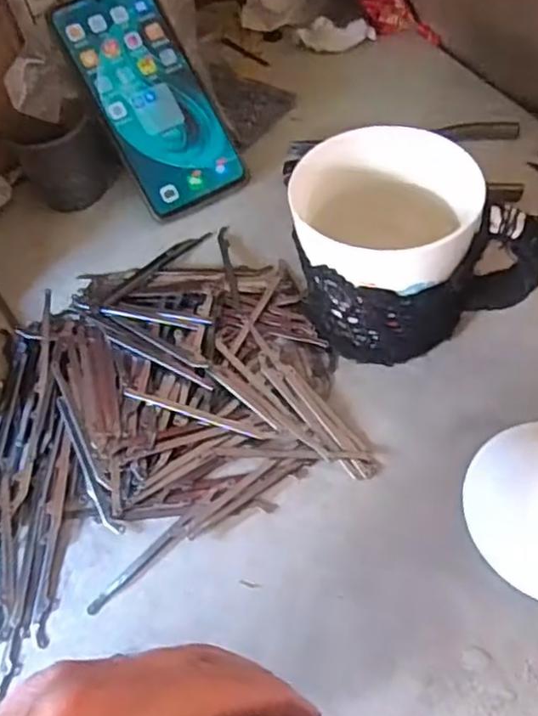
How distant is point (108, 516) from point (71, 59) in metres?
0.312

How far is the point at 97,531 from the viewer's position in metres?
0.337

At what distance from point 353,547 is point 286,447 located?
0.201 ft

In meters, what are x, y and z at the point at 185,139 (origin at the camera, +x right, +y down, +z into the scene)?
(-0.059, -0.154, 0.468)

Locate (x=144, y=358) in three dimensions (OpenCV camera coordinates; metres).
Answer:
(-0.071, 0.000, 0.386)

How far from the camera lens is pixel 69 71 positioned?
0.456m

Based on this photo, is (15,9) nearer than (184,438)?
No

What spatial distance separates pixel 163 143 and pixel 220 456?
23.6cm

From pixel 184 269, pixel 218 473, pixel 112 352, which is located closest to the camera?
pixel 218 473

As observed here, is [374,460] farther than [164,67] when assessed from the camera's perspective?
No

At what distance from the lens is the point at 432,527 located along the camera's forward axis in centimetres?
31.9

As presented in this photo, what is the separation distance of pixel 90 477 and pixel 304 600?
125mm

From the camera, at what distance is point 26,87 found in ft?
1.470

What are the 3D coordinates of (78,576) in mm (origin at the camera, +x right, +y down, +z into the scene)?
(-91, 104, 327)

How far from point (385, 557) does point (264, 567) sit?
5.6cm

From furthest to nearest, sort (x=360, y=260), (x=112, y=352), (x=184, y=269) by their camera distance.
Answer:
(x=184, y=269) → (x=112, y=352) → (x=360, y=260)

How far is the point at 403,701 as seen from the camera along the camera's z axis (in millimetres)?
279

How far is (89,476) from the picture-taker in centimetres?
35.0

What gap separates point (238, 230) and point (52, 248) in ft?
0.435

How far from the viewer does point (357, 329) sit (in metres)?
0.356

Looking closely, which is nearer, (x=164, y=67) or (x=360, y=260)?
(x=360, y=260)

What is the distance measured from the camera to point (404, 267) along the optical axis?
312 mm

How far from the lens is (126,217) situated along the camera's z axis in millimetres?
474
